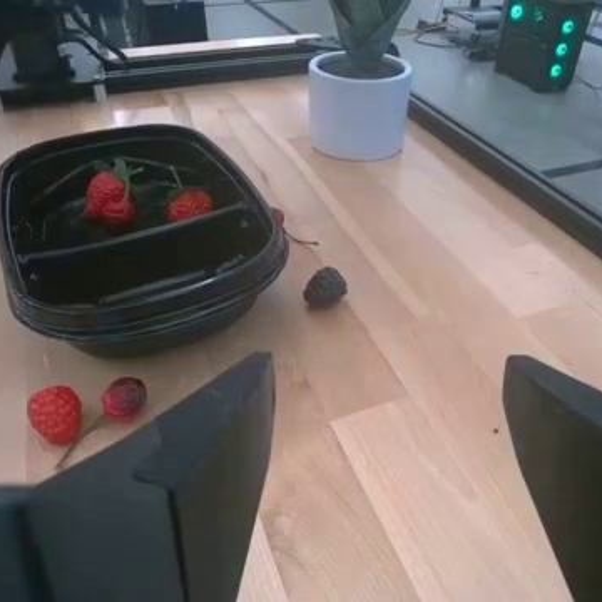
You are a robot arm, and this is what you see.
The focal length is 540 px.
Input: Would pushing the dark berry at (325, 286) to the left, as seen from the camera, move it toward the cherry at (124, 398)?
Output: yes
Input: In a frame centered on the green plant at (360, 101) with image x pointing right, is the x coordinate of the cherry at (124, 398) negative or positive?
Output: negative
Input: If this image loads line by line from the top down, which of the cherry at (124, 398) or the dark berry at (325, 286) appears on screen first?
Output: the dark berry
